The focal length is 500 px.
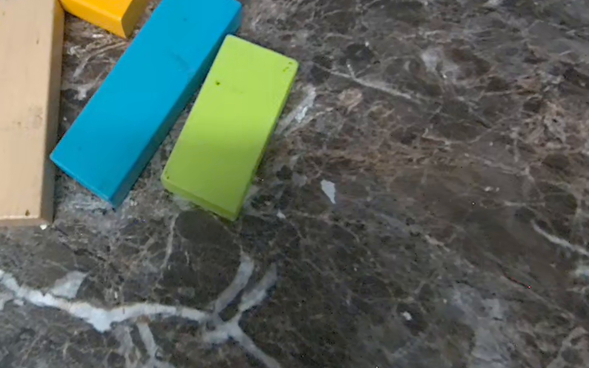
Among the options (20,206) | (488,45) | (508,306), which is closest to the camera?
(20,206)

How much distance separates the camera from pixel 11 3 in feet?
0.60

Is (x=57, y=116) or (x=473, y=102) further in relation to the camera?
(x=473, y=102)

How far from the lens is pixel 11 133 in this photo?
0.17 meters

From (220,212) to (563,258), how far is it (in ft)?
0.39

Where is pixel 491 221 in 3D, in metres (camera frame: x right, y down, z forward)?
(0.066, 0.011, 0.203)

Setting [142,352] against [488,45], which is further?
[488,45]

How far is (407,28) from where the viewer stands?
0.22 m

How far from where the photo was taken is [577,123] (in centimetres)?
21.6

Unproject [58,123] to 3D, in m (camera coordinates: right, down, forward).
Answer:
(-0.097, -0.023, 0.189)

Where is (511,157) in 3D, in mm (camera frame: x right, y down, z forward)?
(76, -10, 210)

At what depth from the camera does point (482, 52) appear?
219 millimetres

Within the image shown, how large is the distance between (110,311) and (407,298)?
0.343 ft

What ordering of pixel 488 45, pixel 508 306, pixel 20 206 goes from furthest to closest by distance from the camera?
pixel 488 45, pixel 508 306, pixel 20 206

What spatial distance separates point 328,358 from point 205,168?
7.3 cm

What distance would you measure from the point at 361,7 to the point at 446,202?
81 mm

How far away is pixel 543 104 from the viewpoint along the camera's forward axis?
21.7 centimetres

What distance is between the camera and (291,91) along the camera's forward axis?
0.673ft

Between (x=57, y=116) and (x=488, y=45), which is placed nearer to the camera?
(x=57, y=116)

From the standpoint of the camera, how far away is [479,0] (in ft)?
0.74

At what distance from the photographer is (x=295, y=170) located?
0.648 feet

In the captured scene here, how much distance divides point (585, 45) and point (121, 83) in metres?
0.18

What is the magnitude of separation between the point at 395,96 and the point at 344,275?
0.07m
